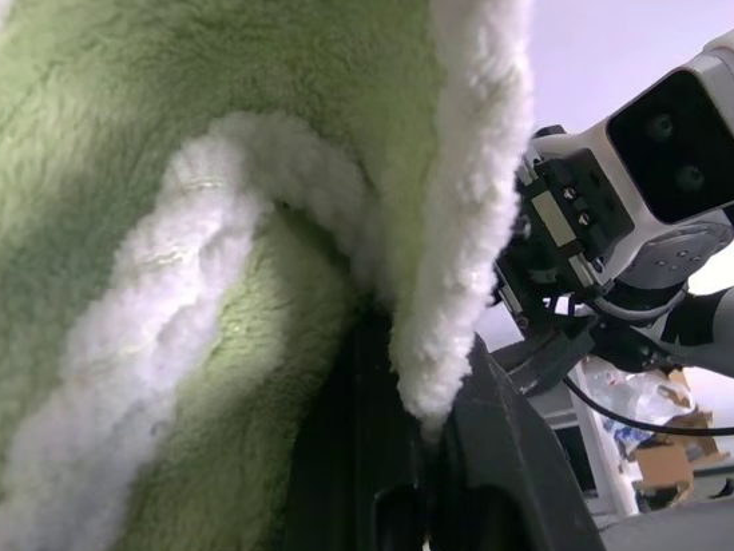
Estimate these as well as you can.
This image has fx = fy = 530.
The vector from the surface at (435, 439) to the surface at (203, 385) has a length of 0.03 m.
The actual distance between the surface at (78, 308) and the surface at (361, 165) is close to 0.04 m.
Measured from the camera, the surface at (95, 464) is 0.07 m away.
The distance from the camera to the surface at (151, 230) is 0.07 m.
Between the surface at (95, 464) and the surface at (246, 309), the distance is 0.03 m.
